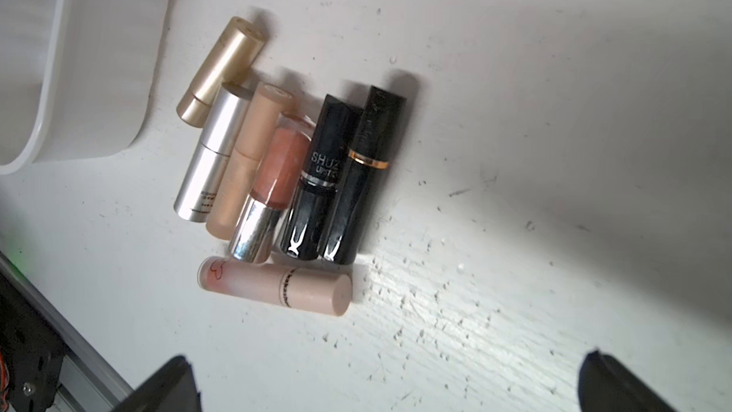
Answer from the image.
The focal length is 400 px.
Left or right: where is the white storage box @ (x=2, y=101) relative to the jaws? left
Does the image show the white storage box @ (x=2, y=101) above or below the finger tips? above
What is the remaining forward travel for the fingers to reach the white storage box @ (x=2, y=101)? 210 millimetres
